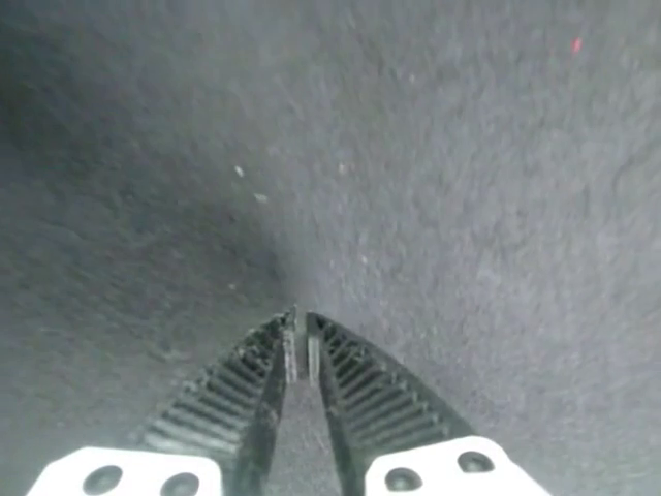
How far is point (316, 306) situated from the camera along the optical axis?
0.152m

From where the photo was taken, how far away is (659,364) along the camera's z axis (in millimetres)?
152

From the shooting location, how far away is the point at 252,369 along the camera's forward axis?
104mm

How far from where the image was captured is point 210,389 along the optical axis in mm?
96

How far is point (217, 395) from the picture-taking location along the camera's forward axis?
95 millimetres

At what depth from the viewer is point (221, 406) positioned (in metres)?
0.092
